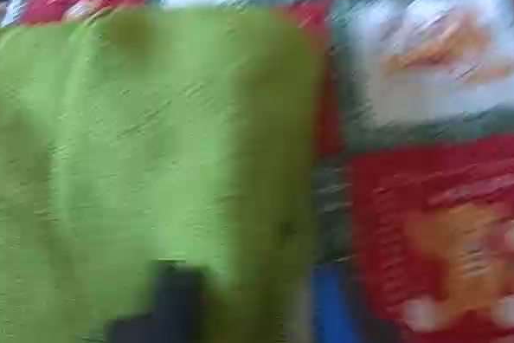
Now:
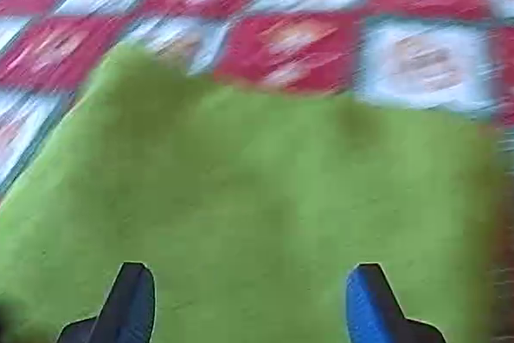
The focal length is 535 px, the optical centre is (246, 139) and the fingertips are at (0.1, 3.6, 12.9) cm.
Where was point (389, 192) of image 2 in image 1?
[157, 107]
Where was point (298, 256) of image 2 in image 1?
[55, 208]
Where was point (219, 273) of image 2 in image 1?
out of view
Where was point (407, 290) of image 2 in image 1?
[176, 228]
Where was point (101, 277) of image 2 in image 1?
out of view
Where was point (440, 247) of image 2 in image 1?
[213, 162]
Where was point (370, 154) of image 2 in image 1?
[139, 68]
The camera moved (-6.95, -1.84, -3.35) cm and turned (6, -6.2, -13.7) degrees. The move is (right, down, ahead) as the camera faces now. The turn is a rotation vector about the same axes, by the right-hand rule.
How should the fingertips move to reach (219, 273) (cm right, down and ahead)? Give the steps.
Match in image 1: out of view, so can't triangulate
Estimated depth ≈ 19.3 cm
Right of the camera = (x - centre x) * depth / focal length = (219 - 246) * 19.3 / 535 = -1.0 cm
Down from the camera = (y - centre y) * depth / focal length = (273 - 139) * 19.3 / 535 = 4.8 cm
From the fingertips = (right, down, depth) - fingertips = (-1.0, 4.8, 19.3) - (0.1, 3.6, 12.9) = (-1.1, 1.2, 6.4) cm
Between the fingers? no
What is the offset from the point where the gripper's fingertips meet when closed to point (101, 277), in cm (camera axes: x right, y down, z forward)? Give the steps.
Match in image 1: out of view, so can't triangulate
Estimated depth ≈ 19.4 cm
Right of the camera ≈ -5.5 cm
Down from the camera ≈ 5.3 cm
From the fingertips = (right, down, depth) - fingertips = (-5.5, 5.3, 19.4) - (0.1, 3.6, 12.9) = (-5.6, 1.7, 6.5) cm
Between the fingers? no
